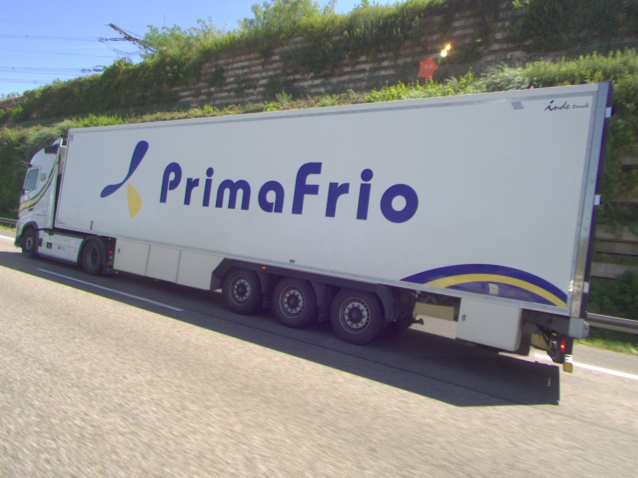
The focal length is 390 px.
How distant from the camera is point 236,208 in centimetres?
817

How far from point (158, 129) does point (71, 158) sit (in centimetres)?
431

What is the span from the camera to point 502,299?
537cm

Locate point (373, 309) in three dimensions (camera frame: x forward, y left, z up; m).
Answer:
(6.71, -0.94, -1.16)

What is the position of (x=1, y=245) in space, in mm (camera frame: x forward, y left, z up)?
(16582, 13254, -270)

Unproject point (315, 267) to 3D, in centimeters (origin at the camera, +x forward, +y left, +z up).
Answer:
(701, 7, -50)

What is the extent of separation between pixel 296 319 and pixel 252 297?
1017 mm

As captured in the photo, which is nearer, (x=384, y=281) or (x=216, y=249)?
(x=384, y=281)

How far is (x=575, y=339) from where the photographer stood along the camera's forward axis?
5338 mm

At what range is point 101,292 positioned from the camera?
8500 millimetres

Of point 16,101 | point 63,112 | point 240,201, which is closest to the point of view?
point 240,201

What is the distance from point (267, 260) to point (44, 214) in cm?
925

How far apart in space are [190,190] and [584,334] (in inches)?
310

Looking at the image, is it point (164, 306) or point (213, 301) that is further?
point (213, 301)

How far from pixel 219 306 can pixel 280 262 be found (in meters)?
2.18

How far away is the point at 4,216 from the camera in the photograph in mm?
35500

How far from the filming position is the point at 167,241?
9.26 meters

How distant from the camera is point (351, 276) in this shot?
21.7 ft

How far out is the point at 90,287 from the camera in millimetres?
8880

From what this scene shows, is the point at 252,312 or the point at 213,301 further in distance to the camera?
the point at 213,301

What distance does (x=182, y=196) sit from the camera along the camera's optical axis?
9.10m

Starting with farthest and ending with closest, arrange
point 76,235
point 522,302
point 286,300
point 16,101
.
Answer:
1. point 16,101
2. point 76,235
3. point 286,300
4. point 522,302

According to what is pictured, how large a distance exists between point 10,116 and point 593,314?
232ft
